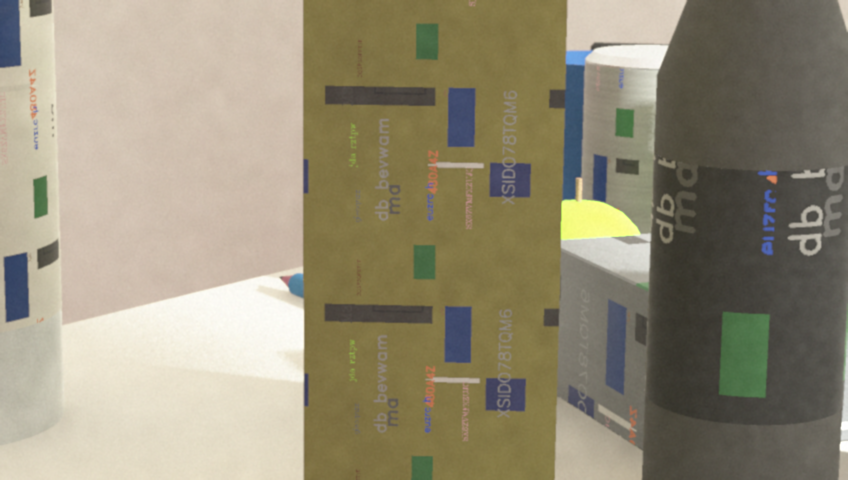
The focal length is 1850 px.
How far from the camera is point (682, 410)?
0.55 metres

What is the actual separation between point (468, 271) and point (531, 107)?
4.6 cm

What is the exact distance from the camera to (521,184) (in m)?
0.48

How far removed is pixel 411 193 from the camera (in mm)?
481

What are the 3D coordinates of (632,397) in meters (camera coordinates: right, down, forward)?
(0.073, 0.055, 0.646)

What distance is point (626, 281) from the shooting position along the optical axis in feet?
2.12

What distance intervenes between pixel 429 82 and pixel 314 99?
30 millimetres

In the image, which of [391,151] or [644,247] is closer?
[391,151]

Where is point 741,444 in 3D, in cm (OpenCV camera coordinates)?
(9.3, 6.0, 54.1)

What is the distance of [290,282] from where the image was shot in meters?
0.86

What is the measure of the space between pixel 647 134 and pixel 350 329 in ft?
1.32

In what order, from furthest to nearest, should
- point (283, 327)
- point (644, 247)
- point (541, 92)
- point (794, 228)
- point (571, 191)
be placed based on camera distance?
point (571, 191) > point (283, 327) > point (644, 247) > point (794, 228) > point (541, 92)

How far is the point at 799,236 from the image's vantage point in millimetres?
529

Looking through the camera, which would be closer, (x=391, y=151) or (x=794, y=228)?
(x=391, y=151)

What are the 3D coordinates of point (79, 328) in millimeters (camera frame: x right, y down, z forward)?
(-148, 38, 799)

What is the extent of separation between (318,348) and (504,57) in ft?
0.30

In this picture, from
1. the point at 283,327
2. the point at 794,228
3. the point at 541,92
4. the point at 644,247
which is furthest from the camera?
the point at 283,327

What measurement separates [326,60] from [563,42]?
0.199 feet

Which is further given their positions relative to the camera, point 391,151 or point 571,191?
point 571,191

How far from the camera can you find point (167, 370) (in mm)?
736

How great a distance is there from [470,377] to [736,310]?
9.0 centimetres

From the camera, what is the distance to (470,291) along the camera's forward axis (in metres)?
0.49

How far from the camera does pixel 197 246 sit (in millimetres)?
4194
